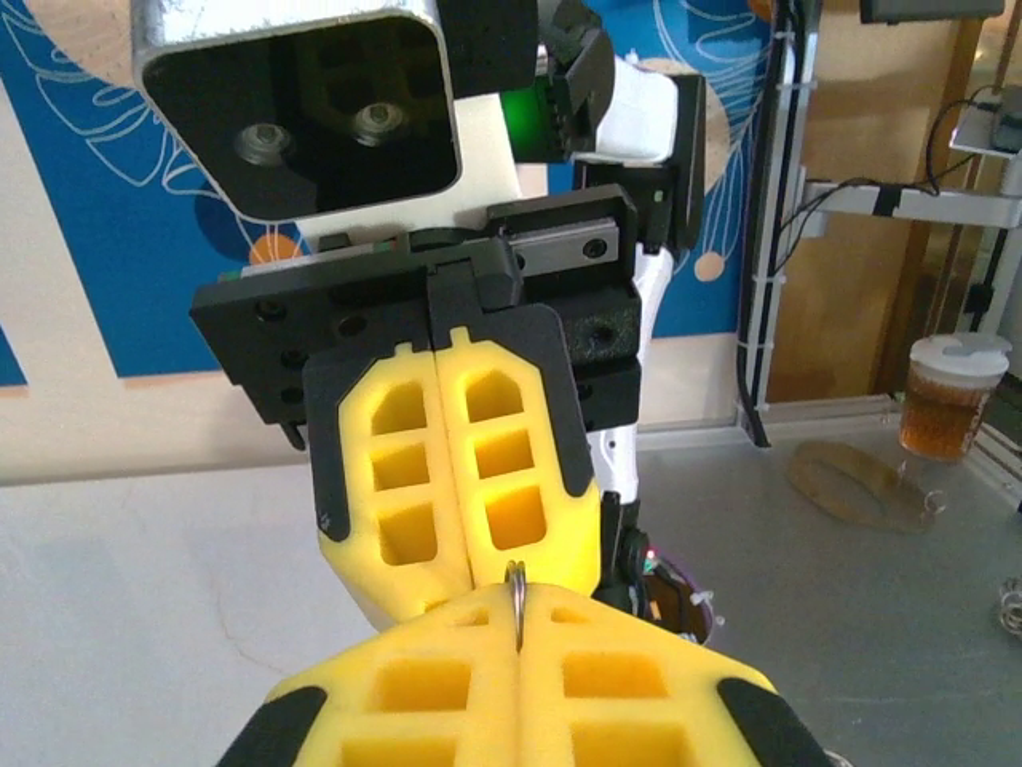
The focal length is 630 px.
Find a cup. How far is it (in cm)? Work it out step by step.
Pixel: (955, 371)
Edges: (944, 461), (963, 335)
Size in the image = sqrt((963 - 944)**2 + (461 - 335)**2) = 127 px
Real size ~ 14.6 cm
Depth = focal length * real size / size in the image = 630 * 14.6 / 127 = 72.4 cm
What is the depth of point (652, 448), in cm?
78.7
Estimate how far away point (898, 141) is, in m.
0.844
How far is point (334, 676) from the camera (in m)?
0.066
